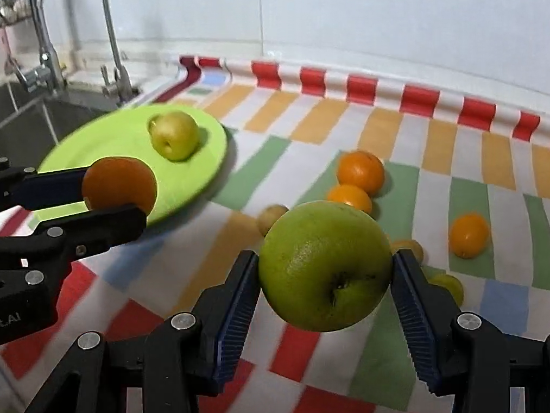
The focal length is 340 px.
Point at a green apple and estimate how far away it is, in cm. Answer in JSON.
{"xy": [324, 267], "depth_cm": 10.0}
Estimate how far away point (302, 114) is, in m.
0.403
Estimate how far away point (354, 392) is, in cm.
15.9
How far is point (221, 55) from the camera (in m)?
0.474
